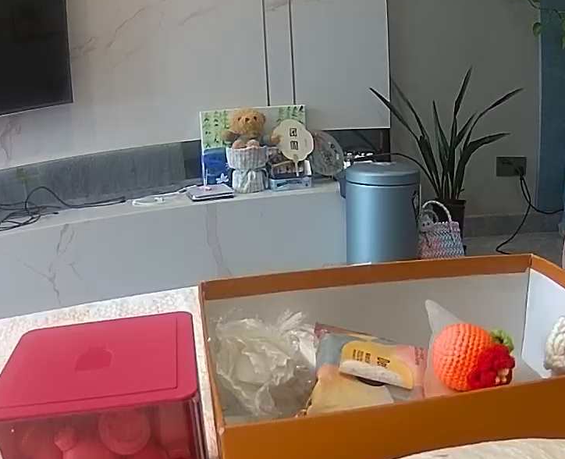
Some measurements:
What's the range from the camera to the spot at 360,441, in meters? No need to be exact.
0.26 m.

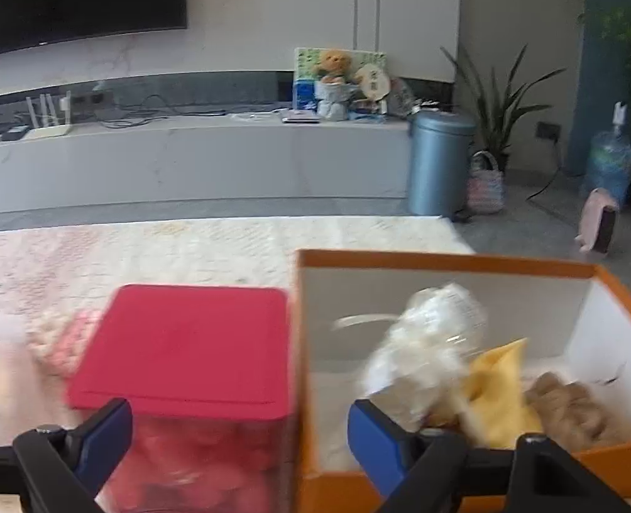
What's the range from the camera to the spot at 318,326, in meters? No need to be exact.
0.40 m.

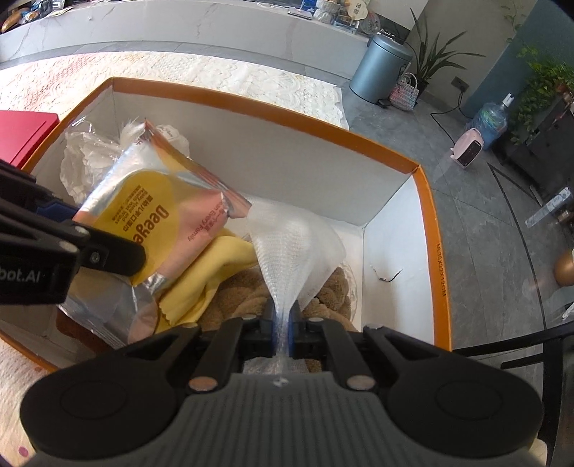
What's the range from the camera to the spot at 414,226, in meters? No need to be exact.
0.20 m.

